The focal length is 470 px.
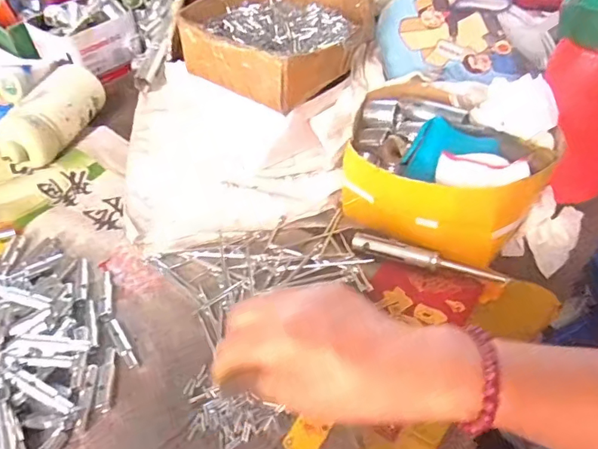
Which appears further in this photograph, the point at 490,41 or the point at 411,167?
the point at 490,41

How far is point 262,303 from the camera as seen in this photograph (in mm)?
313

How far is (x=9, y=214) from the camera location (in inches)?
20.46

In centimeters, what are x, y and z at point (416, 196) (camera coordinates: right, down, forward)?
(9.9, -2.4, 39.7)

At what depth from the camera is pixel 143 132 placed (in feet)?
2.00

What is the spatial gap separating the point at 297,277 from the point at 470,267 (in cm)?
15.5

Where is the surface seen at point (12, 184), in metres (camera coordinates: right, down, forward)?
(-0.332, -0.046, 0.547)

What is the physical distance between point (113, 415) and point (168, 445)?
5.2cm

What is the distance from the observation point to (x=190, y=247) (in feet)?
1.54

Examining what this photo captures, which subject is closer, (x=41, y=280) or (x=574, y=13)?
(x=574, y=13)

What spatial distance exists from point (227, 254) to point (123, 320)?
11.0cm

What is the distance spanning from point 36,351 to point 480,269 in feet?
1.21

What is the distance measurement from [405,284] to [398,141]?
0.13 metres

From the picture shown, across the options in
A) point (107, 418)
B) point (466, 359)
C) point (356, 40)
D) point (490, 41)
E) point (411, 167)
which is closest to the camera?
point (466, 359)

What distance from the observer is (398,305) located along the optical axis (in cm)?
40.3

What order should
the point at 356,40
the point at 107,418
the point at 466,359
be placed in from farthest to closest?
the point at 356,40 → the point at 107,418 → the point at 466,359

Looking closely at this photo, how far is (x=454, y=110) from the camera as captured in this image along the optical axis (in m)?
0.45

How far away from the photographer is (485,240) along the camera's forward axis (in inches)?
15.52

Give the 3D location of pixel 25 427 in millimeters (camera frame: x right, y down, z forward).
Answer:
(-202, 150, 349)

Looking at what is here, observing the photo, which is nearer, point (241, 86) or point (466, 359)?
point (466, 359)

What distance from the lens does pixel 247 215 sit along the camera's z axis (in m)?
0.50

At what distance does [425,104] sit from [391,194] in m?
0.11

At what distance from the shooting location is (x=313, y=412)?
0.28 m
